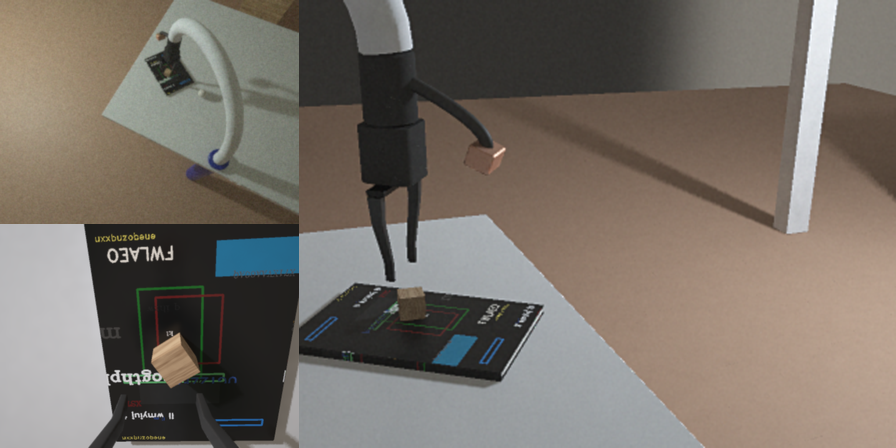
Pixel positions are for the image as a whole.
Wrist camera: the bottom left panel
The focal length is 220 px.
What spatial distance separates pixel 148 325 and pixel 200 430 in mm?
123

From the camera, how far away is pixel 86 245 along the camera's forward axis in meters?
0.18

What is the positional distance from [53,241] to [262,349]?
192 mm

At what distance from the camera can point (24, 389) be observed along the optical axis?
0.760 feet

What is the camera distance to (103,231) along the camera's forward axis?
0.536ft

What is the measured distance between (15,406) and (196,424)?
190mm

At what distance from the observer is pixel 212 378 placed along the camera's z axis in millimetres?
199

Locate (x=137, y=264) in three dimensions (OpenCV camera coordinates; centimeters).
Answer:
(-0.9, -5.5, 16.9)

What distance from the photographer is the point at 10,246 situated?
18.3cm

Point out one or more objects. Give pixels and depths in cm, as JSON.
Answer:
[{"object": "book", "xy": [213, 312], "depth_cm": 17.7}, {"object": "cube", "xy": [175, 361], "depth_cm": 16.6}]

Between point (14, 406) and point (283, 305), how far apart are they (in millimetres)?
276

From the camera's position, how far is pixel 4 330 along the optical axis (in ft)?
0.69

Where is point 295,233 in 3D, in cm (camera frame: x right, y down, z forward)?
(10.4, -7.3, 15.2)

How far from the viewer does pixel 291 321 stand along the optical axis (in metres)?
0.17

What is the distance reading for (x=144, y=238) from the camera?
16.2 cm
